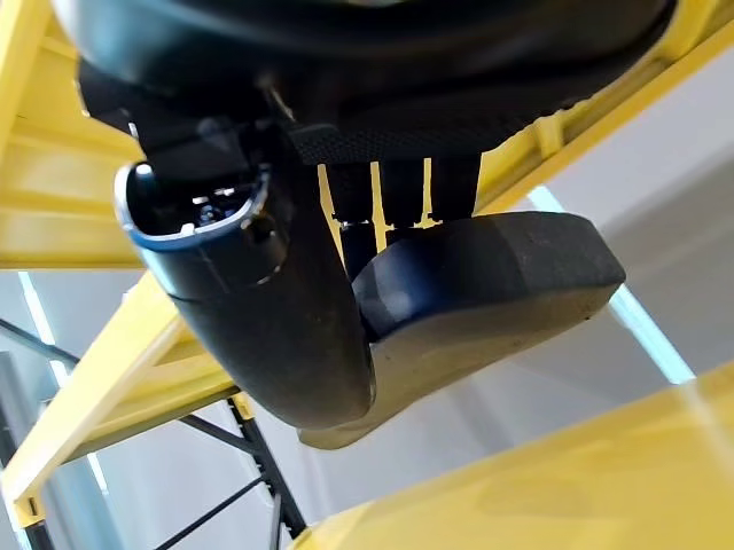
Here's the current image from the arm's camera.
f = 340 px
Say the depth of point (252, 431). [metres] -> It's roughly 0.808 m from the lens.
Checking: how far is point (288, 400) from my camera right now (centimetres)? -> Close to 7.6 cm.
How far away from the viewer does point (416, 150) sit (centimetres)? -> Approximately 6.8 cm.
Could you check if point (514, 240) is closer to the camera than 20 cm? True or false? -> True.
